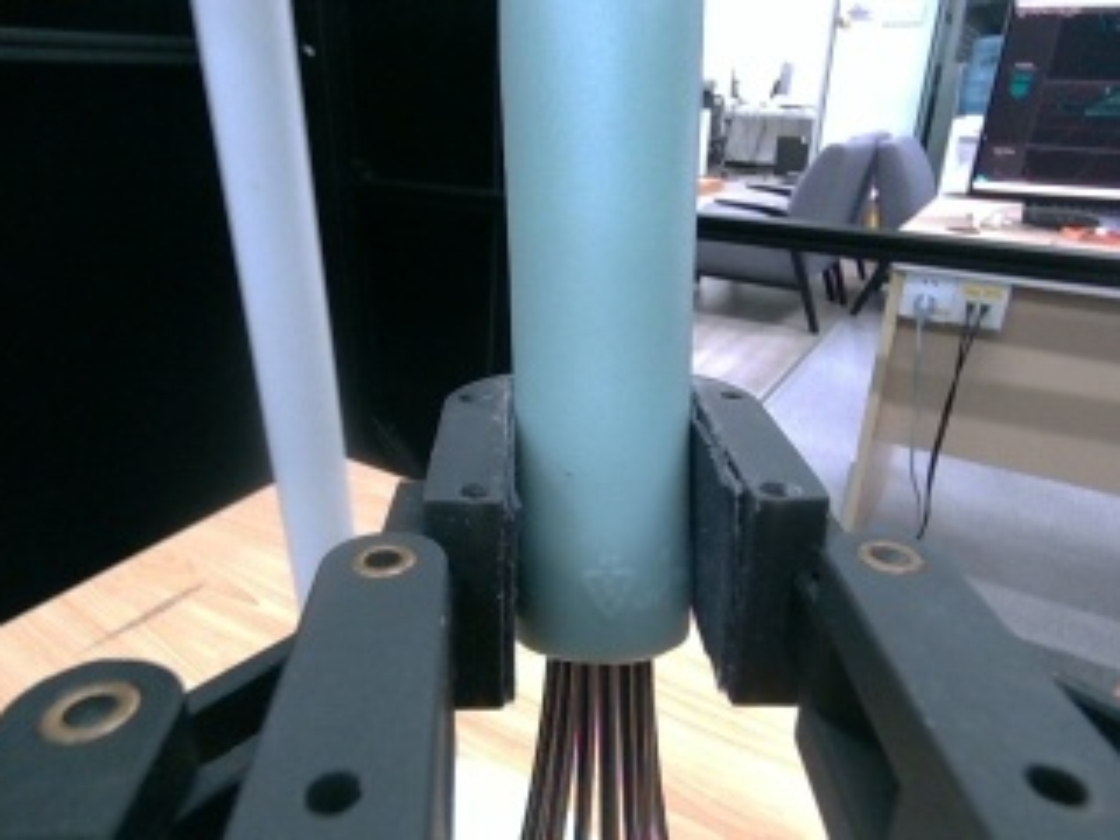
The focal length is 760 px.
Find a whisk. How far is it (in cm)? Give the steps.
Position in the image: (603, 351)
Edge pixels: (516, 420), (687, 420)
Apparent size = 687 - 516 = 171 px
True size ~ 2.1 cm
Depth = focal length * true size / apparent size = 760 * 2.1 / 171 = 9.3 cm
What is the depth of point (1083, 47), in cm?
133.9
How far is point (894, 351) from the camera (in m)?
1.43
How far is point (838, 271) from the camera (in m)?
3.55
